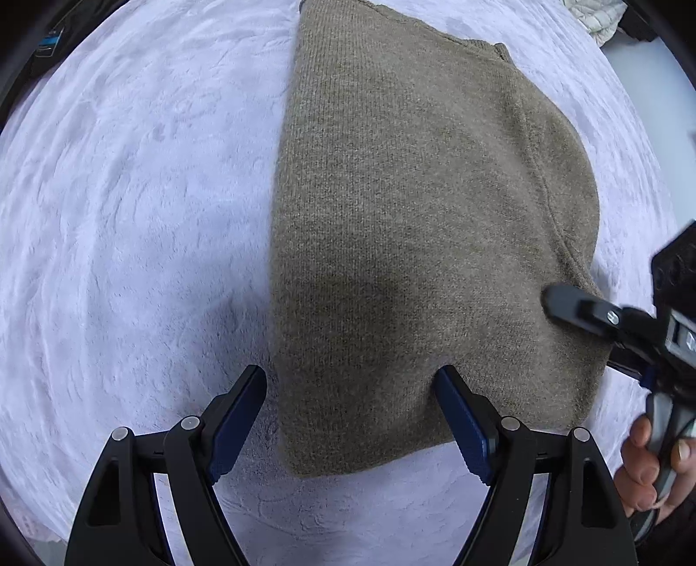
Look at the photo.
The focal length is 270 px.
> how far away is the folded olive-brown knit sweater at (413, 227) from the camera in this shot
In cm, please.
It's about 12.4 centimeters away.
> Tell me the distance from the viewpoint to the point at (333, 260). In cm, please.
11.8 centimeters or so.
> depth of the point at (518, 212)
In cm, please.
13.9 centimeters.
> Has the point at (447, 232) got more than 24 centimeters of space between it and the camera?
no
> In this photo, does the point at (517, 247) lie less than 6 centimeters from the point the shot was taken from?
no
